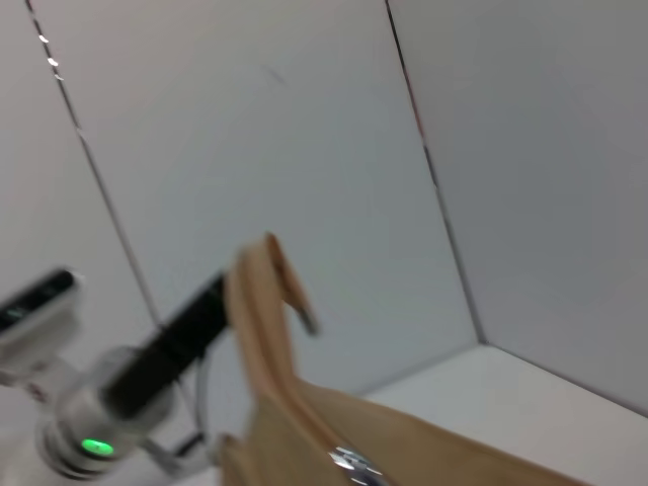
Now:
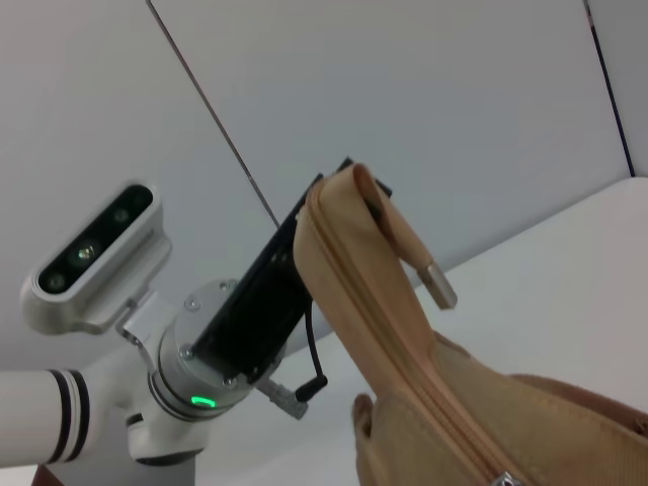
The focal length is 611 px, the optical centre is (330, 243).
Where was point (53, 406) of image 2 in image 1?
out of view
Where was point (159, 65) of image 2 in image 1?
[85, 210]
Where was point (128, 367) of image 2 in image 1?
[19, 441]
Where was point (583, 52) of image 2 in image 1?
[438, 239]
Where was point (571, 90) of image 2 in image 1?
[430, 268]
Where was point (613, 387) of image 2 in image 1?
out of view
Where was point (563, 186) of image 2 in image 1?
[426, 348]
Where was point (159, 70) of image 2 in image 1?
[85, 215]
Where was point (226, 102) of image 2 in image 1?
[140, 247]
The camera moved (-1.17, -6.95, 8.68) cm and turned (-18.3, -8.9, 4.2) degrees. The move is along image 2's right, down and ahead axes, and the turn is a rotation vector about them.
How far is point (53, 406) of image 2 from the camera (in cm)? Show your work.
Match in image 1: out of view, so can't triangulate
Estimated depth ~ 35.0 cm
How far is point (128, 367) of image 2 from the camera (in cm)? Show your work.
Match in image 1: (19, 441)
Lens distortion: small
With the camera's turn undone = (19, 441) rotated by (18.3, 8.9, -4.2) degrees = (150, 250)
Disparity in y = 250 - 367 = -117 px
Pixels from centre = 250 - 243 = 7 px
Depth = (focal length * move down - pixels from centre * move ahead) / disparity = (611 * (-6.95) - 7 * 8.68) / (-117) = (-4246.45 - 60.76) / (-117) = -4307.21 / (-117) = 36.8 cm
